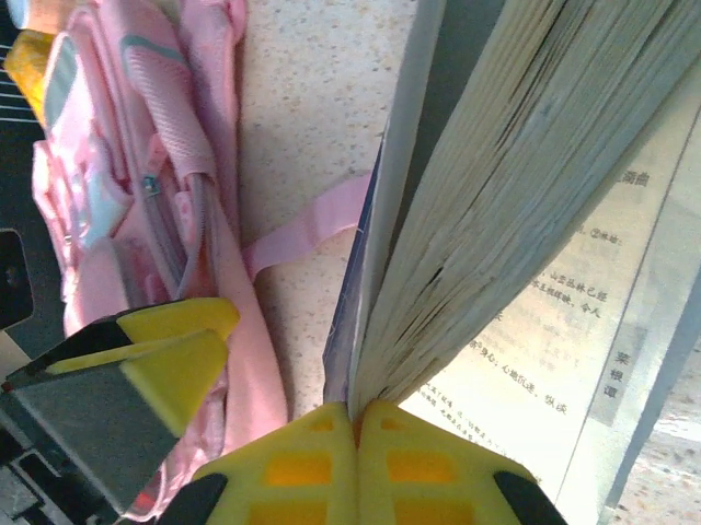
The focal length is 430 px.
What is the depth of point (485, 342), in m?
0.198
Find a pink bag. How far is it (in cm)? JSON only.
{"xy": [133, 183], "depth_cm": 29.1}
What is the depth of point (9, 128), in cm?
67.0
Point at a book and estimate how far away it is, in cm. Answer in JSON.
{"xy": [565, 363], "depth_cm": 17.4}
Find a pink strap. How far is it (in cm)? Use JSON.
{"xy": [334, 210], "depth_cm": 25.1}
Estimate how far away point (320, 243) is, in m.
0.265
